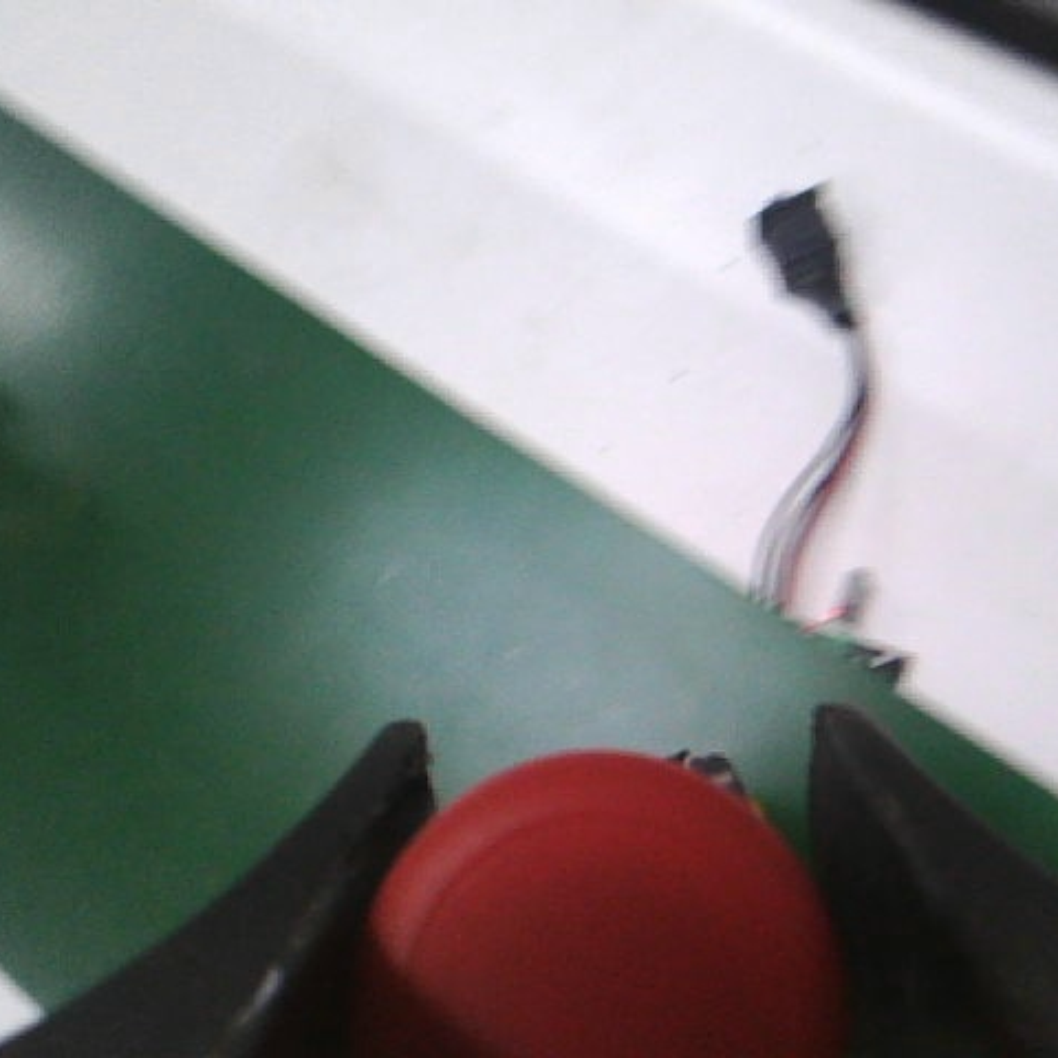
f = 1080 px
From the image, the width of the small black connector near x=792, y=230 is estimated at 16 millimetres.
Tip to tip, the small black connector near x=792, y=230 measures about 34 millimetres.
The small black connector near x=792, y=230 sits 294 millimetres from the camera.
